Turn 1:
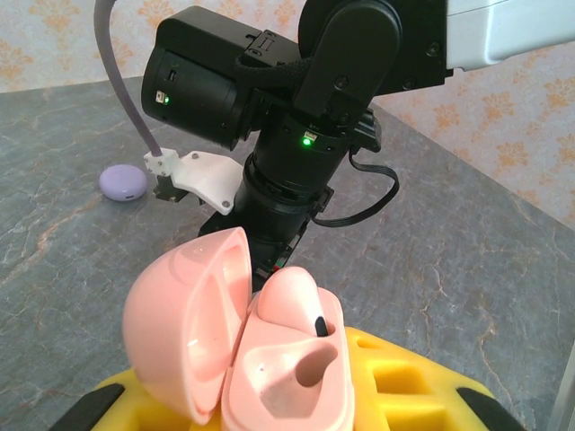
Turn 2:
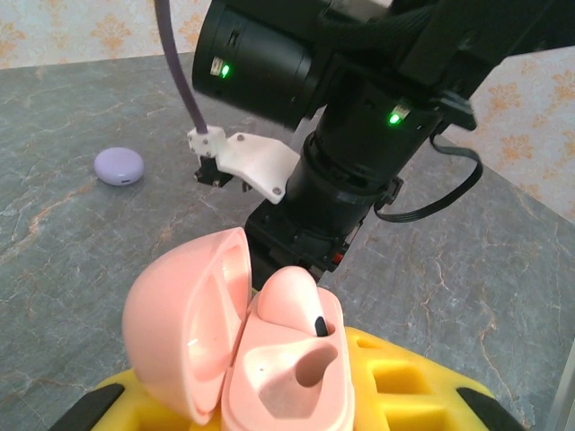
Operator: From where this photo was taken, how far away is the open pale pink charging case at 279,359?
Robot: approximately 2.4 in
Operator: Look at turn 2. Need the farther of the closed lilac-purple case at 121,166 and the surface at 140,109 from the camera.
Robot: the surface at 140,109
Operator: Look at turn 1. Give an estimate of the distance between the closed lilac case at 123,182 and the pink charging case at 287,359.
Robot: approximately 14.5 in
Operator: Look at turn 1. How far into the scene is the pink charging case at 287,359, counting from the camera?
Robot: approximately 2.4 in
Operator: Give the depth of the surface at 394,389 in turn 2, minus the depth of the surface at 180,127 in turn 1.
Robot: -5.8 in
